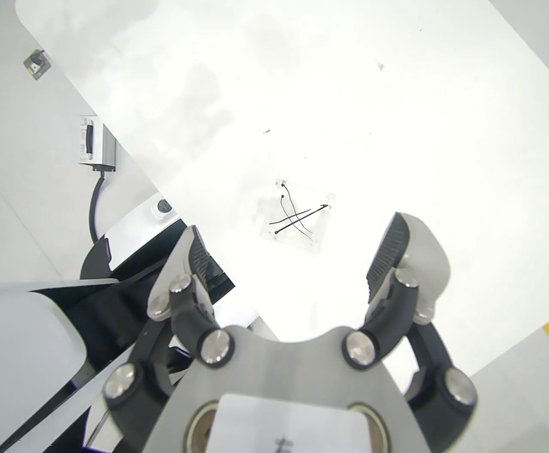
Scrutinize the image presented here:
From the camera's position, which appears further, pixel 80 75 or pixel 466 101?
pixel 80 75

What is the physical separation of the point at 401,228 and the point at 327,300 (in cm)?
26.8

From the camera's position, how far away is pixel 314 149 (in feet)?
1.050

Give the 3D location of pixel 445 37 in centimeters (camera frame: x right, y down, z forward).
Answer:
(24.3, -27.3, 30.0)

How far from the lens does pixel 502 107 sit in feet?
0.966

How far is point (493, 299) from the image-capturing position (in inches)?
11.97

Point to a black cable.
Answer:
(94, 201)

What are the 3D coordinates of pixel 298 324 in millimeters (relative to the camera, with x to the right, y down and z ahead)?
(12, 192, 326)

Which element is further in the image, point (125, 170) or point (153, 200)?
point (125, 170)

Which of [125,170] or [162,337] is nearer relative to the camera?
[162,337]

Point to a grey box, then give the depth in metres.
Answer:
(96, 146), 0.994 metres

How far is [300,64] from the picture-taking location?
319 millimetres

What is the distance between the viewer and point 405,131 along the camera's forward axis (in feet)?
1.013

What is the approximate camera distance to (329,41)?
1.032 ft

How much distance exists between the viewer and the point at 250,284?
13.02 inches

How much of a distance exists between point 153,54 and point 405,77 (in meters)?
0.427

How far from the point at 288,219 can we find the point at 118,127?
338mm

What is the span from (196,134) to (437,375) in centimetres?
39.1

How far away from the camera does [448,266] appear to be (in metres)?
0.082

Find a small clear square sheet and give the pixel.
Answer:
[271,209]
